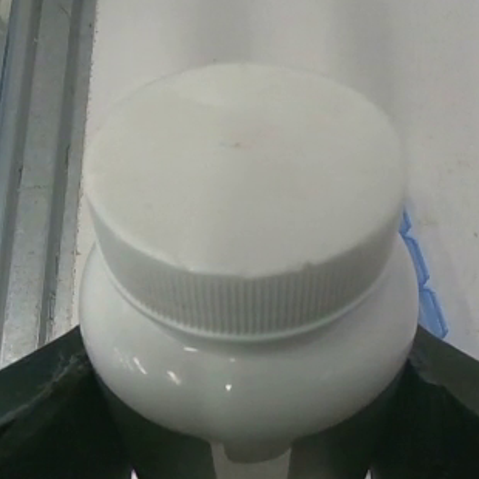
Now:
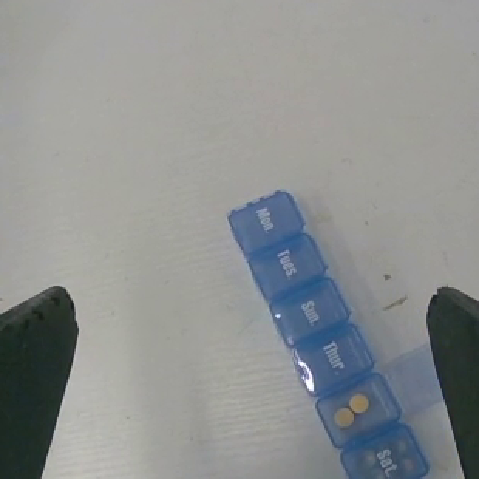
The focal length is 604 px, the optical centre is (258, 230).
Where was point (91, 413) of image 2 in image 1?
hidden
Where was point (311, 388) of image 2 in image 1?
hidden
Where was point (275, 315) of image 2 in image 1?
hidden
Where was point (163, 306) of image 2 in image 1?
hidden
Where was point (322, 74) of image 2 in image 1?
[449, 65]
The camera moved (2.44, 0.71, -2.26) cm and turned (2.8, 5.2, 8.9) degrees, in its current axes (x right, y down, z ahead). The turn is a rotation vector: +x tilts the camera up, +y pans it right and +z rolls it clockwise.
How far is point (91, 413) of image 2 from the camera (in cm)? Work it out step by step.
In image 1: hidden, so can't triangulate
Estimated depth: about 33.6 cm
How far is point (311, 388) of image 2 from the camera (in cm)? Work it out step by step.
In image 1: hidden, so can't triangulate
Estimated depth: about 31.2 cm
